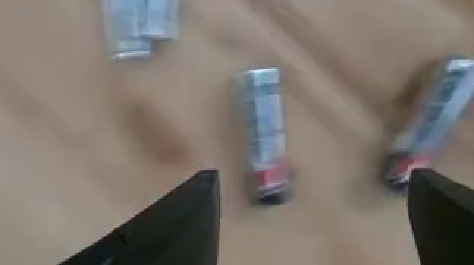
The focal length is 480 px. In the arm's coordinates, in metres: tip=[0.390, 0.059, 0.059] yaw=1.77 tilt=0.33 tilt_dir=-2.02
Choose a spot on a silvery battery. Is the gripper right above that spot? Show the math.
Silvery battery: at (416, 145)
Going straight down, the gripper lands at: (352, 131)
Gap right in the picture ≈ 0.023 m
Gap up in the picture ≈ -0.005 m
Picture right, in the arm's axes = (cos(yaw), sin(yaw)) = (cos(1.77), sin(1.77)) = (-0.198, 0.980)
Picture up, in the arm's axes = (-sin(yaw), cos(yaw)) = (-0.980, -0.198)
Move = gap right * picture right + gap up * picture up = 0.023 * (-0.198, 0.980) + (-0.005) * (-0.980, -0.198) = (0.000, 0.024) m
Target = tip + move = (0.390, 0.059) + (0.000, 0.024) = (0.390, 0.083) m
Distance to move = sqrt(0.000^2 + 0.024^2) = 0.024 m
Lined up (within 0.02 m)? 0.024 >= 0.02, so no
